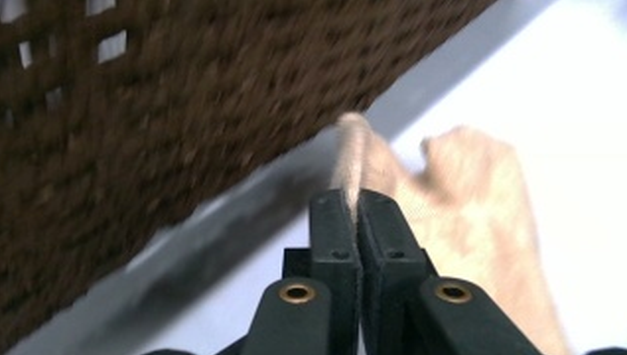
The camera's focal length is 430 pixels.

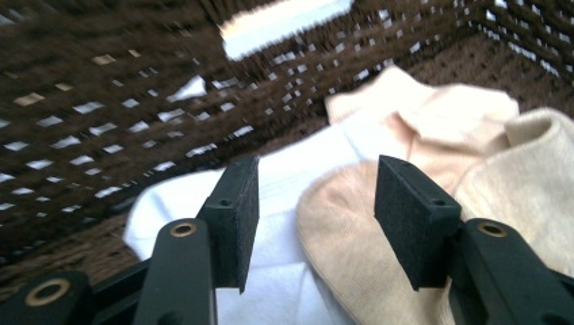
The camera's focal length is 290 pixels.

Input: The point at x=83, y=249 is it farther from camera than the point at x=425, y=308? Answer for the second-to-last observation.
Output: Yes.
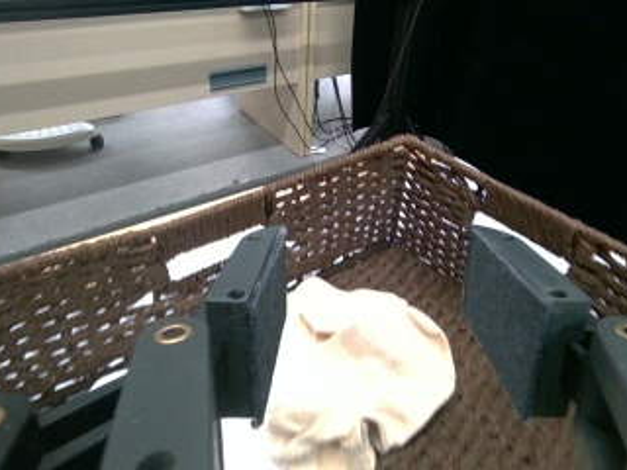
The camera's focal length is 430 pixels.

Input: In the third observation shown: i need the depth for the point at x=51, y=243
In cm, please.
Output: 132.5 centimeters.
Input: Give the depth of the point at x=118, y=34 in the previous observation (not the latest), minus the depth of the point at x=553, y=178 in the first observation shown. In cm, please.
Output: -9.4 centimeters.
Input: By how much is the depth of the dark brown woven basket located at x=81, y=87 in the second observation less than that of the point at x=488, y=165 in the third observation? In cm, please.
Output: 135.6 centimeters.
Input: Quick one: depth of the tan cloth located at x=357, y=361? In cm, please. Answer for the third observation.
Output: 28.5 centimeters.
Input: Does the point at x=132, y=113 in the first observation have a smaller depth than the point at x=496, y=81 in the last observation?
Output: Yes.
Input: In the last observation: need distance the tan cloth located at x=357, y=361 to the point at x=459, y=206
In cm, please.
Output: 15.8 centimeters.
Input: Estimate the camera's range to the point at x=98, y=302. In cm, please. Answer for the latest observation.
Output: 27.5 centimeters.
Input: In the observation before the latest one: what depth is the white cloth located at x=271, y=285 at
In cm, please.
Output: 12.4 centimeters.
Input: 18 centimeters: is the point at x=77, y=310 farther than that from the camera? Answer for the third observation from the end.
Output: No.
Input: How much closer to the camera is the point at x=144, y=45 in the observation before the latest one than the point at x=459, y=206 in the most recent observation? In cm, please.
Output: 24.2 centimeters.
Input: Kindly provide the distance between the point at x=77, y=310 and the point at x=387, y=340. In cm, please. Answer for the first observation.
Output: 11.0 centimeters.
